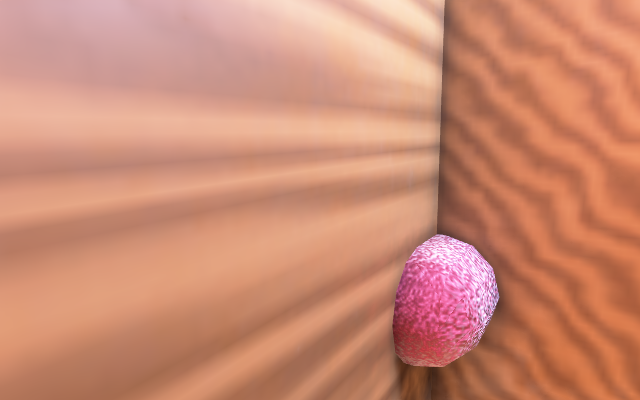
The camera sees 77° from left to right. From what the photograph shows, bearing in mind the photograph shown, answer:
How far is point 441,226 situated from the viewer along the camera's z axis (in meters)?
0.489

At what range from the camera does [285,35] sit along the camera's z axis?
230 millimetres

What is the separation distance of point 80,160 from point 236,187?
7.7 cm

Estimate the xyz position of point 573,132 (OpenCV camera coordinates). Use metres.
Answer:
(0.253, -0.067, 0.399)

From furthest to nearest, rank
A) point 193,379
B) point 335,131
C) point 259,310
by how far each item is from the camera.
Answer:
point 335,131, point 259,310, point 193,379

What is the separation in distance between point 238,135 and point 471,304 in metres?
0.302

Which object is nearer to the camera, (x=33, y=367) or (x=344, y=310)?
(x=33, y=367)

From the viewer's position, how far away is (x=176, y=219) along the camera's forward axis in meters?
0.179

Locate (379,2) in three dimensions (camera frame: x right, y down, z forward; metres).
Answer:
(0.048, -0.159, 0.321)

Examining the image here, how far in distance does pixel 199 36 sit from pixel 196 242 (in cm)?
9.4

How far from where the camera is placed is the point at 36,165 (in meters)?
0.132

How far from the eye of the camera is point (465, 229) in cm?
47.3

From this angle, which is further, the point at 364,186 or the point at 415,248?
the point at 415,248

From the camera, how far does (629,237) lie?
1.267ft

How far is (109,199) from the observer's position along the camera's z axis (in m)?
0.153

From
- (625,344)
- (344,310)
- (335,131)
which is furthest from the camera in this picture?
(625,344)

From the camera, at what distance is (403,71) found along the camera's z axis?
1.218 ft

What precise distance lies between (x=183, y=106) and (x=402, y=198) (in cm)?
26.2

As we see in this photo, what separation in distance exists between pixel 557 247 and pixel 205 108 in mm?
395

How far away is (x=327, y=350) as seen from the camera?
297 mm

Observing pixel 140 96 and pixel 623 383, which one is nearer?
pixel 140 96

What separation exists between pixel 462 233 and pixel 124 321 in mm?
400

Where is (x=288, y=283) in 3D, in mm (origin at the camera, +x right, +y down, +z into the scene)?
(-20, 52, 251)
